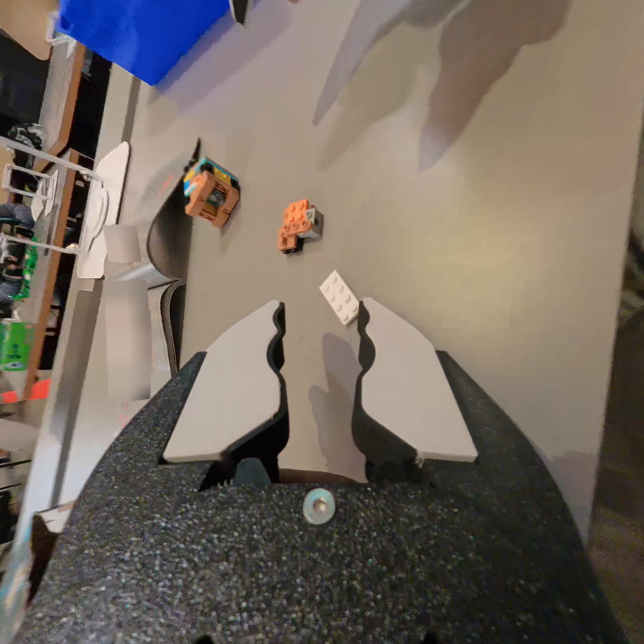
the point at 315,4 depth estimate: 21.6cm.
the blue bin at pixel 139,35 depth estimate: 32.8cm.
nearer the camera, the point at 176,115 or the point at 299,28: The point at 299,28.
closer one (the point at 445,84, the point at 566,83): The point at 566,83.
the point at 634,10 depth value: 10.7cm.
